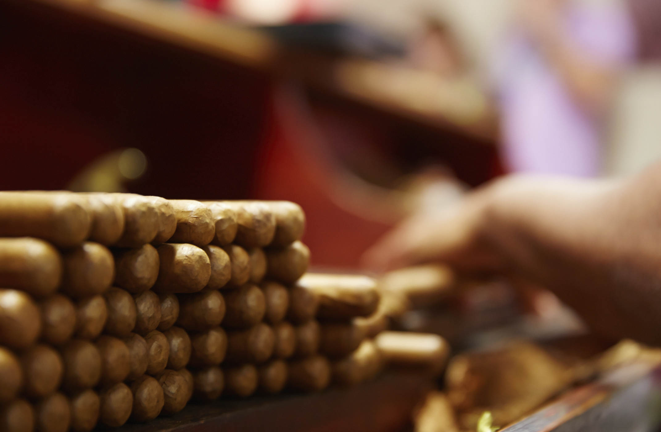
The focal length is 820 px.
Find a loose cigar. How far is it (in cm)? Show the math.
Position in the image: (342, 294)
Edges: (297, 284), (378, 301)
Size in the image = √((378 - 297)² + (301 - 284)²) = 83 px
Actual size ≈ 4.0 cm
Depth = focal length × actual size / size in the image = 820 × 4.0 / 83 = 39.5 cm
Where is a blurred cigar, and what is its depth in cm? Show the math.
Position in the image: (87, 270)
Edges: (68, 295), (104, 246)
Size in the image = √((104 - 68)² + (295 - 246)²) = 61 px
Actual size ≈ 2.1 cm
Depth = focal length × actual size / size in the image = 820 × 2.1 / 61 = 28.2 cm
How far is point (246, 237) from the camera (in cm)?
35.2
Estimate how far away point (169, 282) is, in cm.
31.9
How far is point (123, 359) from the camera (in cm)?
30.1
